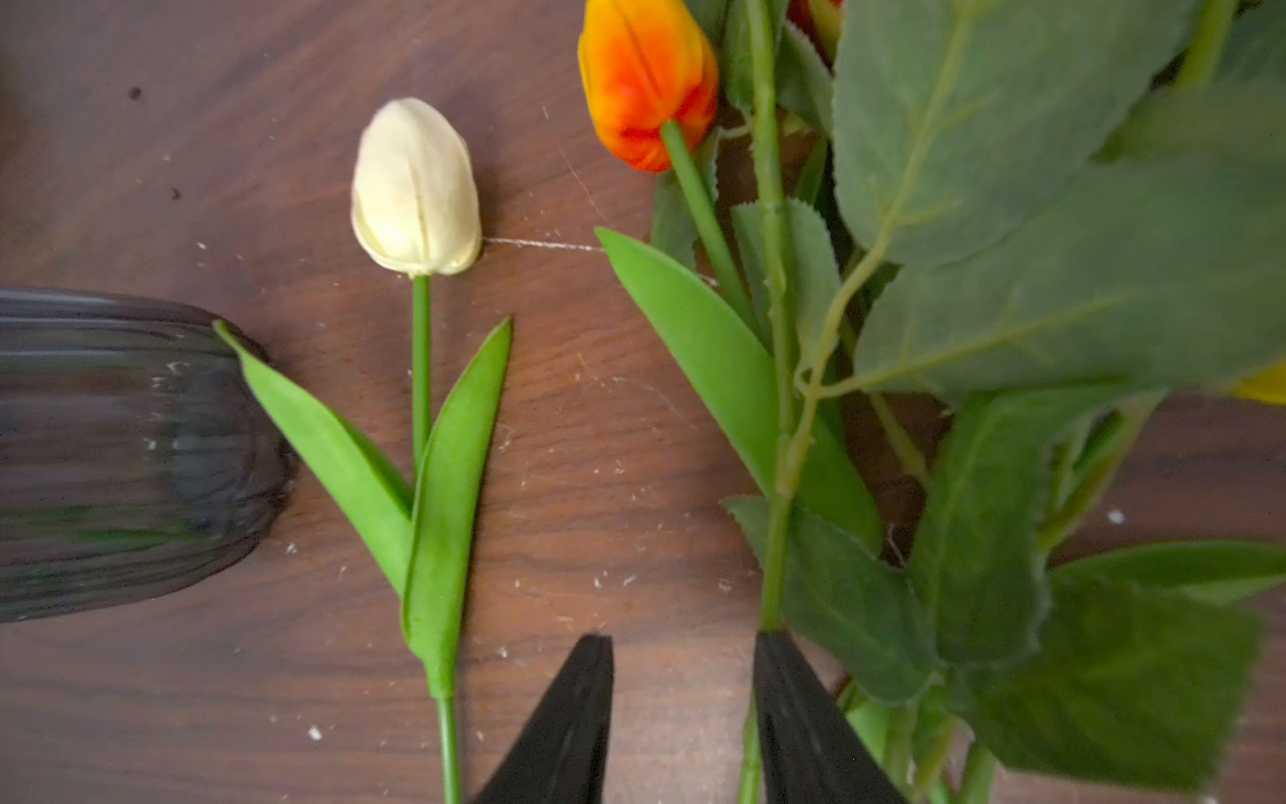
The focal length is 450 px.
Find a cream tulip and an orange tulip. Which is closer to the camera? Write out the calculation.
Cream tulip: pixel (417, 227), depth ≈ 13.5 cm
Orange tulip: pixel (650, 68), depth ≈ 10.1 cm
Comparison: 10.1 < 13.5
Closer: orange tulip
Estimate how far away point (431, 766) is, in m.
0.156
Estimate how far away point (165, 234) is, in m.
0.223
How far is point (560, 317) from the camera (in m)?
0.147
